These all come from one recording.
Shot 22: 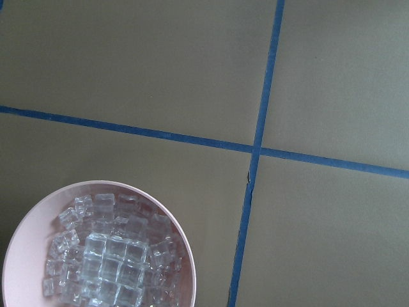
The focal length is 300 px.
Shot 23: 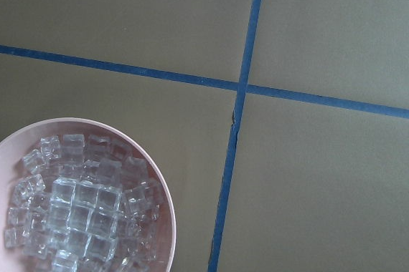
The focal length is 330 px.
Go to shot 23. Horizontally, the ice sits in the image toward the left.
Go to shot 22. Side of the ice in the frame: left.
